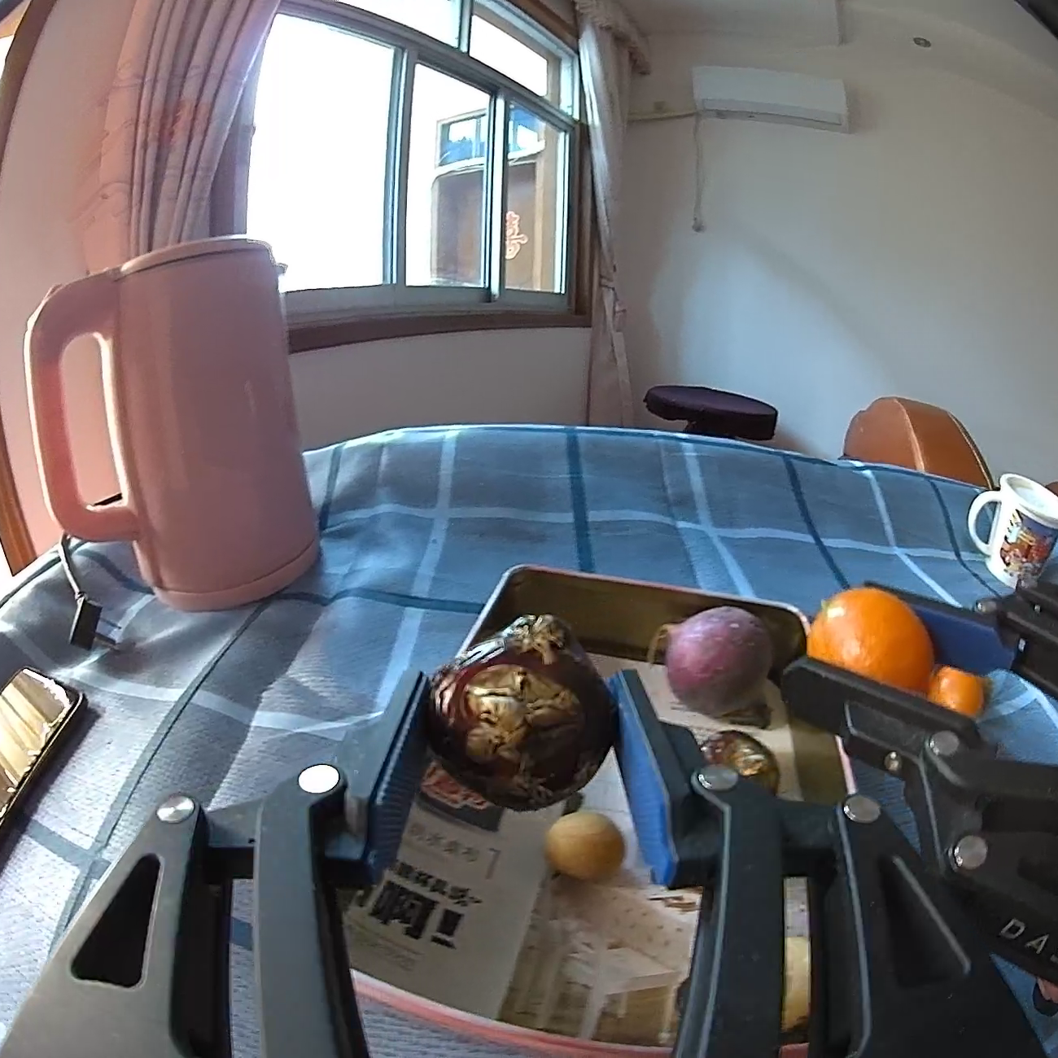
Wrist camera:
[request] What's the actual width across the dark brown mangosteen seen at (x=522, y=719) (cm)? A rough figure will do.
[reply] About 4 cm
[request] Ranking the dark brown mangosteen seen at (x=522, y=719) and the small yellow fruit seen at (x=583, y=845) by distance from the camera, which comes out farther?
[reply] The small yellow fruit
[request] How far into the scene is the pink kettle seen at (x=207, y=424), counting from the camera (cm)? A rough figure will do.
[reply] About 24 cm
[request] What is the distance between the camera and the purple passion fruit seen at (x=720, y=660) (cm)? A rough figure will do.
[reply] About 19 cm
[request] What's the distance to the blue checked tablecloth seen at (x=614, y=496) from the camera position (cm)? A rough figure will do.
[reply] About 38 cm
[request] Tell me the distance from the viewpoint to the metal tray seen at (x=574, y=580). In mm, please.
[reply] About 240 mm
